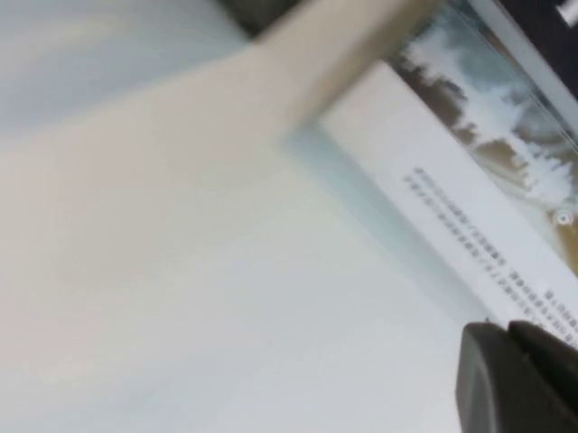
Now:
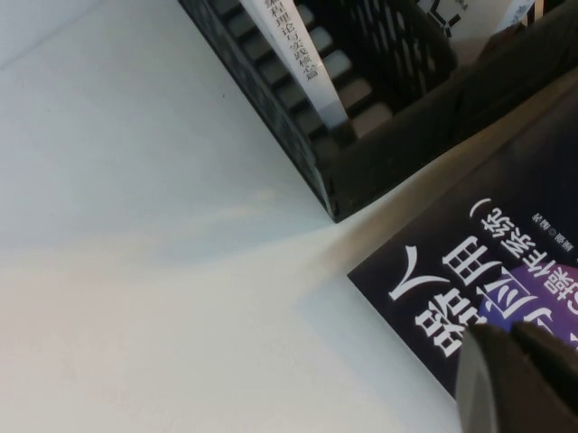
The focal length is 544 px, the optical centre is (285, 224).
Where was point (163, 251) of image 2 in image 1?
[15, 92]
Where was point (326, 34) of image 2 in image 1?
out of view
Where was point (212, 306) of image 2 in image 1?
[107, 180]
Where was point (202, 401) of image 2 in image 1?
[111, 318]
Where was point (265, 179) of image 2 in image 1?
out of view
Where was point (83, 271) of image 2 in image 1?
out of view
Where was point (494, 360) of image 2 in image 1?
on the gripper
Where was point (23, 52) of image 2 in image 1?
out of view
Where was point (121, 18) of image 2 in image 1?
out of view
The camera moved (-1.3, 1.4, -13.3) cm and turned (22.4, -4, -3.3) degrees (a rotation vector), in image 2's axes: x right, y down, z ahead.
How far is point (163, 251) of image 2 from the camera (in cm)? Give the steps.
Same point in image 1: (15, 92)
Lens distortion: small
Corrected for the turn = (15, 92) rotated by (-22.4, 4, 3.3) degrees = (68, 295)
Disparity in x = 68 − 163 = -95 px
Pixels from centre = 68 − 285 = -217 px
Depth = (focal length × move right − pixels from centre × move ahead) ÷ disparity = (544 × (-1.3) − (-217) × (-13.3)) ÷ (-95) = (-707.2 − 2886.1) ÷ (-95) = -3593.3 ÷ (-95) = 37.8 cm
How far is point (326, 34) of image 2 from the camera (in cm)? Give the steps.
Same point in image 1: out of view, so can't triangulate
Depth ≈ 40.7 cm
